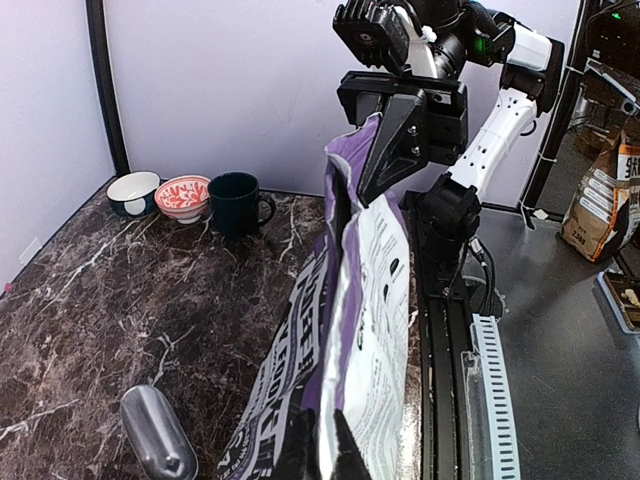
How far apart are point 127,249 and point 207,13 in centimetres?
48.5

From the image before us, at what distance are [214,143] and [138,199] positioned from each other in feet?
0.810

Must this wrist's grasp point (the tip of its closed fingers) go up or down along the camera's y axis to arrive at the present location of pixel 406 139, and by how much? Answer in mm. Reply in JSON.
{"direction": "up", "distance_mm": 127}

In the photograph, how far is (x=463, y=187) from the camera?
0.465 meters

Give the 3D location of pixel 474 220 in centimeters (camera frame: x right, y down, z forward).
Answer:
(23.8, -3.1, 46.3)

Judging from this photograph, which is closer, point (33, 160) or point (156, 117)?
point (33, 160)

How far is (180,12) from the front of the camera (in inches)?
22.15

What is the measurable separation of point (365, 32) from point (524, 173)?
2.164ft

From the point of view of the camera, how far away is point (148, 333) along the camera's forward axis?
431mm

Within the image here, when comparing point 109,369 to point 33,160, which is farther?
point 33,160

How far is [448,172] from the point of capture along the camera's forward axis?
485 mm

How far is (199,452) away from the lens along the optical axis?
31.5 centimetres

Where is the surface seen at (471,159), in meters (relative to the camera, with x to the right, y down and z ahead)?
(0.238, -0.122, 0.464)

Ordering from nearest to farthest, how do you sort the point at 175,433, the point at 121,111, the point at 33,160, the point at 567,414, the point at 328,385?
1. the point at 328,385
2. the point at 175,433
3. the point at 567,414
4. the point at 33,160
5. the point at 121,111

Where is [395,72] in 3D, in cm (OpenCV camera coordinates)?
(5.9, -11.9, 21.7)

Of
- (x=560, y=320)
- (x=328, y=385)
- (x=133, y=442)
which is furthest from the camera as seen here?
(x=560, y=320)

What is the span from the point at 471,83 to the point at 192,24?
0.575m

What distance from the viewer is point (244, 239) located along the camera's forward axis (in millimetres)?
594

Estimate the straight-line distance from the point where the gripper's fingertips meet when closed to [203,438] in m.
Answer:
0.314

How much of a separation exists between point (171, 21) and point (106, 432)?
73.7 centimetres

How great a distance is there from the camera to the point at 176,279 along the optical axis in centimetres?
51.1

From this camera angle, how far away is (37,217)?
21.65 inches

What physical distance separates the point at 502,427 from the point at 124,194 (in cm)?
71.5

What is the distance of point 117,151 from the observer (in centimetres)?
76.7

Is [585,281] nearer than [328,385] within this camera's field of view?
No

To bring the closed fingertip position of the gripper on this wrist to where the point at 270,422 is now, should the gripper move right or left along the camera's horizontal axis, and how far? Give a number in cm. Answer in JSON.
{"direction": "left", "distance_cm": 2.1}

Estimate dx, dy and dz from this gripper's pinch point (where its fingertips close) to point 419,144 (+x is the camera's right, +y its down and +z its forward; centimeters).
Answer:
(7.7, -12.5, 14.5)
